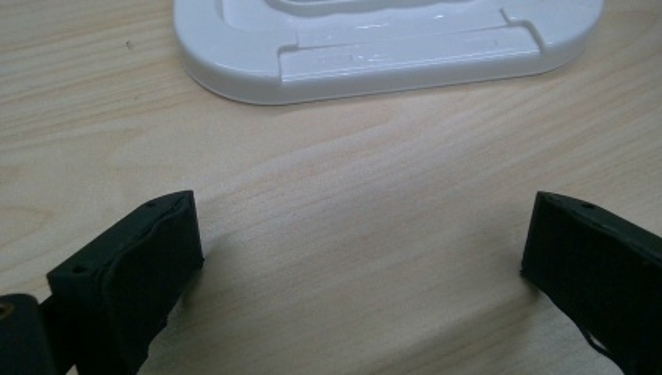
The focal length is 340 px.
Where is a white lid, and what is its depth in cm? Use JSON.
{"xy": [277, 50], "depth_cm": 11.7}
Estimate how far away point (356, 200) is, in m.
0.106
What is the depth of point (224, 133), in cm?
11.7
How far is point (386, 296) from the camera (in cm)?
9.3
